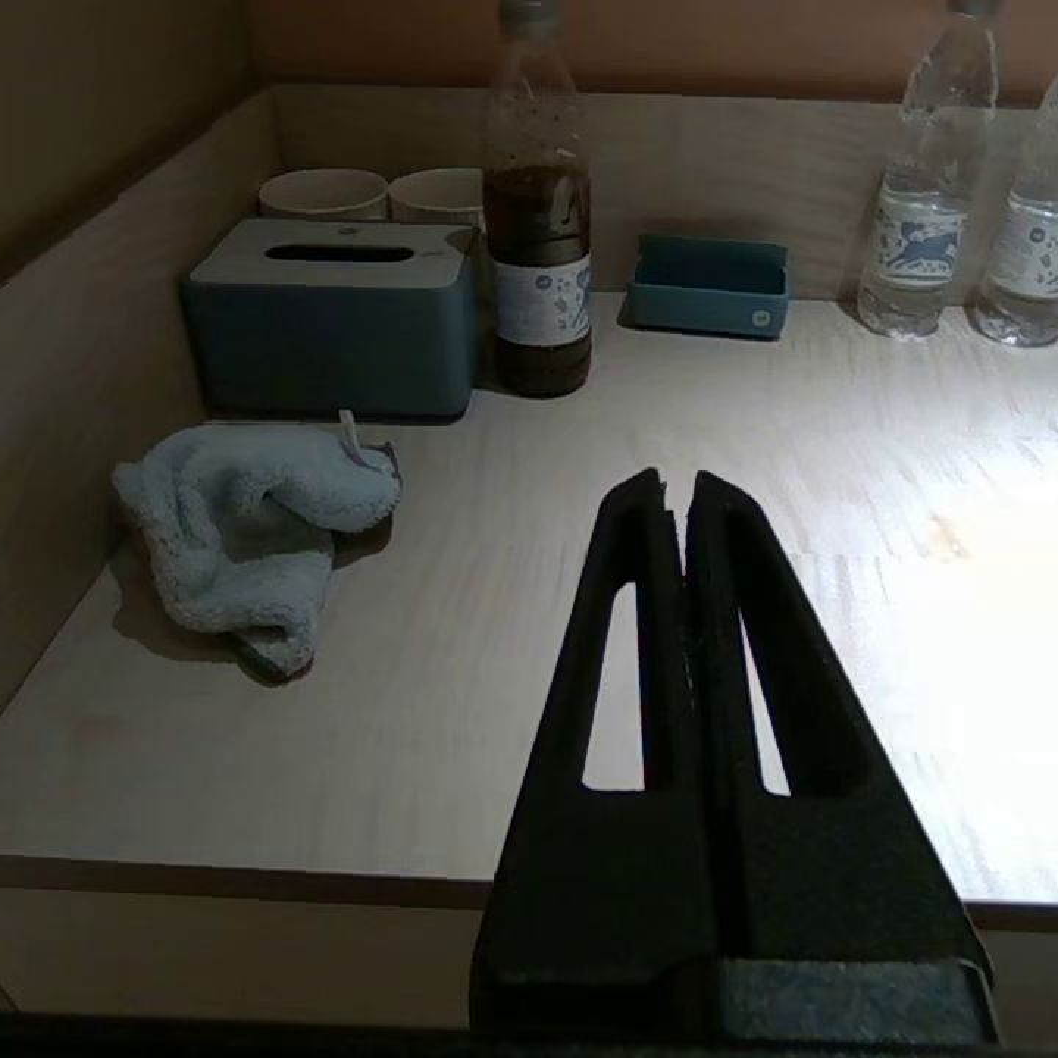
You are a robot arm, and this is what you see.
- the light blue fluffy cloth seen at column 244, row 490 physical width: 4.0 in
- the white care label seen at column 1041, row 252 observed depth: 26.0 in
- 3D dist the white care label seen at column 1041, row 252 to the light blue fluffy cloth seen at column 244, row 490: 21.6 in
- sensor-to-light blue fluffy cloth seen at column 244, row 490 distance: 17.3 in
